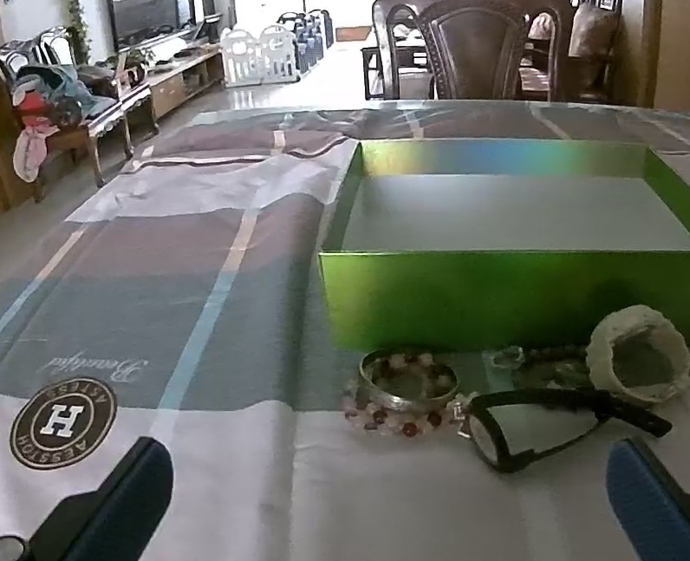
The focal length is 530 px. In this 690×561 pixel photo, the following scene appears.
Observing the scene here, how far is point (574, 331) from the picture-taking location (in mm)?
311

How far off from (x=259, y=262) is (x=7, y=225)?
116.58 inches

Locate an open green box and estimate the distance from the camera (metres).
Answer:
[530,277], 0.293 metres

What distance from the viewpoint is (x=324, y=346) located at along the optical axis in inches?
13.75

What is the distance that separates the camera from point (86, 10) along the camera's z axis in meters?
3.36

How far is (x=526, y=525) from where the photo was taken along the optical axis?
221 millimetres

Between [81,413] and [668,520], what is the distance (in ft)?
1.09

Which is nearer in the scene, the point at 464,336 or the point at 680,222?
the point at 464,336

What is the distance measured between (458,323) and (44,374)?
0.973 ft

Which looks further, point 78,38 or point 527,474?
point 78,38

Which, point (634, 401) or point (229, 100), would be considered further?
point (229, 100)

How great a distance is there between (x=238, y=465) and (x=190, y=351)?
4.35 inches

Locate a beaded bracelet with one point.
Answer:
(405,403)

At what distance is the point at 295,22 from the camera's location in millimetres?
4784

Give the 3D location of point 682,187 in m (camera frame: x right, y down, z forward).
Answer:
(0.271, -0.077, 0.363)

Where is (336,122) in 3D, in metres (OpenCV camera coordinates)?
(-0.014, -0.231, 0.760)

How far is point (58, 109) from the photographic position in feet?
8.64

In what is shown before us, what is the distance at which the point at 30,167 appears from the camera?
271.8cm

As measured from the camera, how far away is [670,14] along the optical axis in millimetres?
1818
